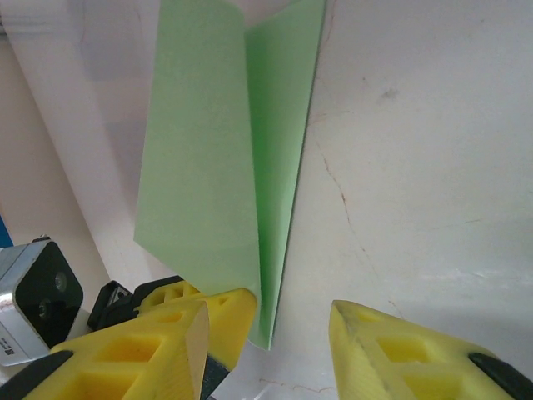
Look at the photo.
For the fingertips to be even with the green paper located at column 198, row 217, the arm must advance 61 millimeters.
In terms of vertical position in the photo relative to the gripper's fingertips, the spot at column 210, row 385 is further down.
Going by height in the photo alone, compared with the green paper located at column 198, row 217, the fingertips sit lower.
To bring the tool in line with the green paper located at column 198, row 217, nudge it left.
